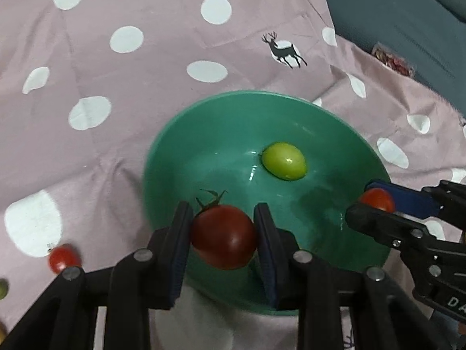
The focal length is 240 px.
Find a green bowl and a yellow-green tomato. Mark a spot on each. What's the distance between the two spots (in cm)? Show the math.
Green bowl: at (186, 143), depth ≈ 22.3 cm
Yellow-green tomato: at (284, 161), depth ≈ 25.0 cm
Difference in the image plane ≈ 9.9 cm
Depth difference = 25.0 - 22.3 = 2.7 cm
Distance = √(difference in the image plane² + depth difference²) = √(9.9² + 2.7²) = 10.3 cm
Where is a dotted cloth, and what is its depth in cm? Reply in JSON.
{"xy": [146, 20], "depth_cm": 43.6}
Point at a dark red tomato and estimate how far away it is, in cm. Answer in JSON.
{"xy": [223, 236], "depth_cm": 10.1}
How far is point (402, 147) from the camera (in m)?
0.36
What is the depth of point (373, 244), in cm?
16.1
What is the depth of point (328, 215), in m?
0.23
